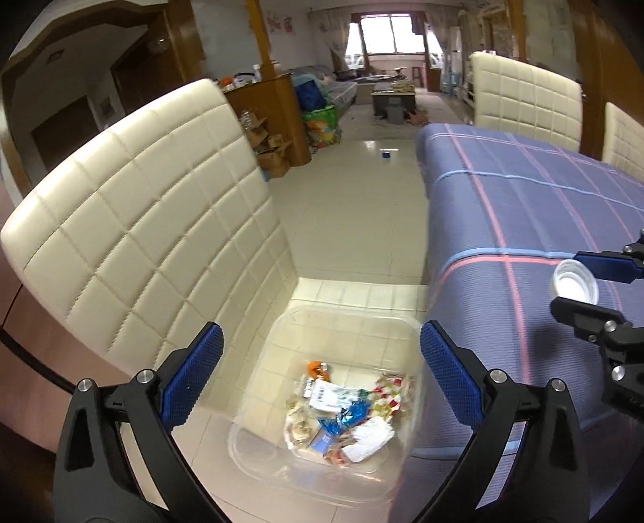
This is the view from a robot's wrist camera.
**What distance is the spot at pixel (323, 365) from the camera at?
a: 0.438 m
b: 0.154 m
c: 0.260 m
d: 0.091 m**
a

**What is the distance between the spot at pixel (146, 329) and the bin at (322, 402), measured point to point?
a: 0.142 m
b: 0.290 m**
b

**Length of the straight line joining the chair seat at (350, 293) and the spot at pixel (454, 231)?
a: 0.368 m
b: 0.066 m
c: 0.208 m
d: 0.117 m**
a

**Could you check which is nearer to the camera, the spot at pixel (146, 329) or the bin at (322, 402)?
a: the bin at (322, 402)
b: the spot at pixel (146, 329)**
b

